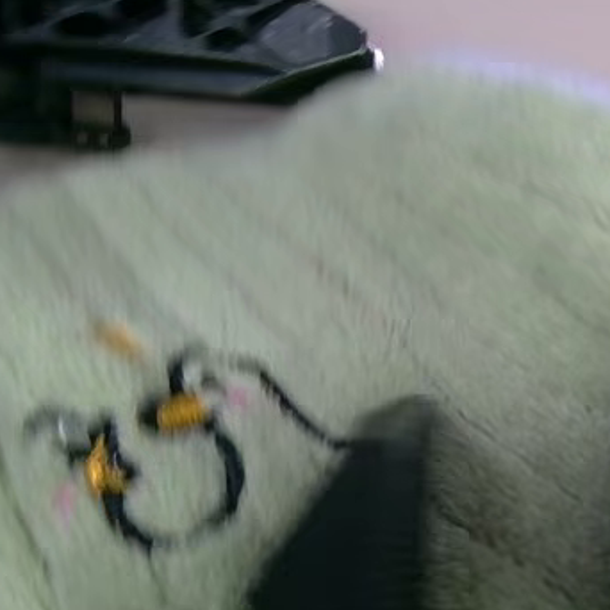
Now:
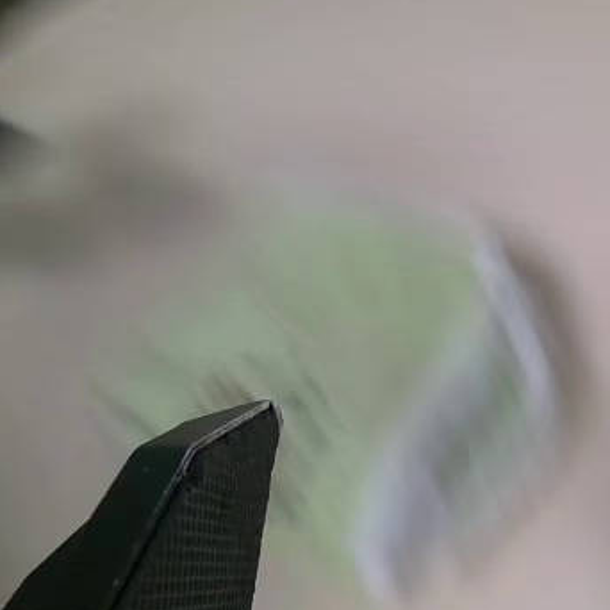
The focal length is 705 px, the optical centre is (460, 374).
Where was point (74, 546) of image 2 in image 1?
on the gripper
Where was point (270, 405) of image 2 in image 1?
on the gripper
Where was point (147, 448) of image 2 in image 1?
on the gripper
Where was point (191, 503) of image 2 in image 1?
on the gripper
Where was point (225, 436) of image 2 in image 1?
on the gripper
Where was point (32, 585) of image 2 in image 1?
on the gripper
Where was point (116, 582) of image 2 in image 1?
on the gripper
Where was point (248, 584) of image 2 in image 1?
on the gripper
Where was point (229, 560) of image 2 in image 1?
on the gripper
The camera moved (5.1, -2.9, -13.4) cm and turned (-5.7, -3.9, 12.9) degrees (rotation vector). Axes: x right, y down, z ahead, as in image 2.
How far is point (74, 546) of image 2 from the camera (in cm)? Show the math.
Same point in image 1: it moves with the camera, so can't triangulate
Depth: about 6.3 cm
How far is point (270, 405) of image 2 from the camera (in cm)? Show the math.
Same point in image 1: it moves with the camera, so can't triangulate
Depth: about 10.0 cm
